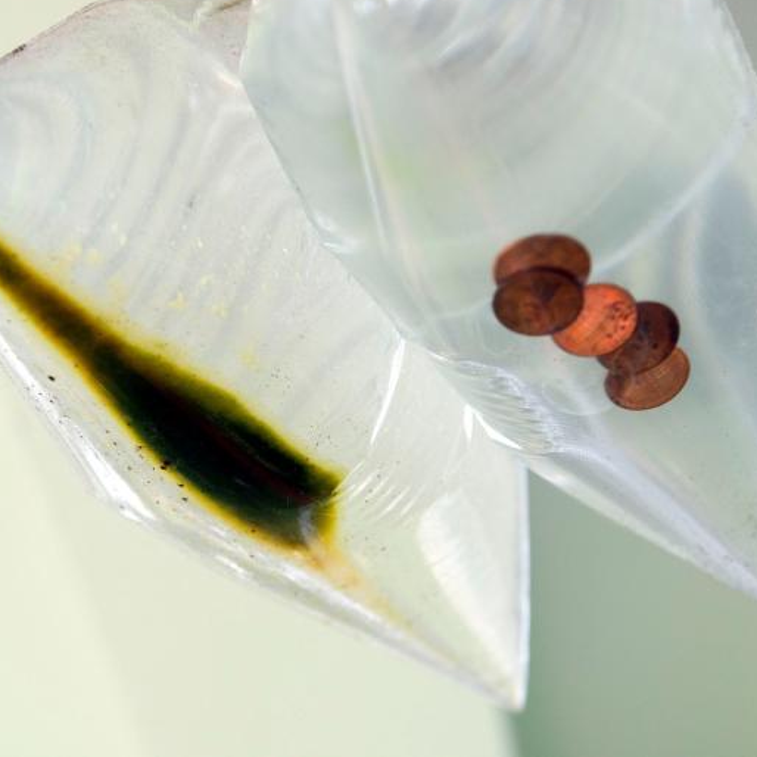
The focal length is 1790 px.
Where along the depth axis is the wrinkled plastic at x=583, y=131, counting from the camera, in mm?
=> approx. 344 millimetres
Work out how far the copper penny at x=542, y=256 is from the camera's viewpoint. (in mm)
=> approx. 354 millimetres
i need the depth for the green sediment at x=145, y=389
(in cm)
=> approx. 40.4 centimetres
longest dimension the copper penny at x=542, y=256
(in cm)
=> approx. 1.8 centimetres
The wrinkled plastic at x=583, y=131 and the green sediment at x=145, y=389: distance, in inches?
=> approx. 4.7 inches
